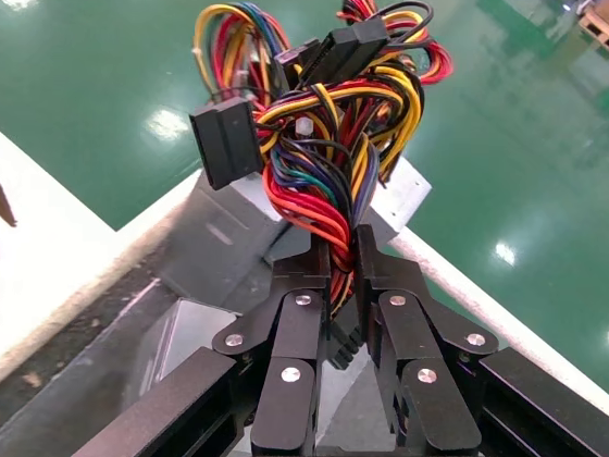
**Okay, point (40, 196) versus point (148, 3): which one's closer to the camera?
(A) point (148, 3)
(B) point (40, 196)**
(B) point (40, 196)

**Estimate the real-world distance between point (0, 436) and point (40, 196).
(A) 37.7 cm
(B) 21.1 cm
(C) 67.6 cm**
(A) 37.7 cm

**Estimate the camera's range to point (0, 436).
(A) 17.0 cm
(B) 32.3 cm**
(B) 32.3 cm

**Relative to point (240, 202), how far back does point (37, 195) sit?
(A) 17.2 cm
(B) 28.8 cm**
(B) 28.8 cm

**Report the depth value at point (94, 384).
(A) 36.3 cm
(B) 61.3 cm**
(A) 36.3 cm

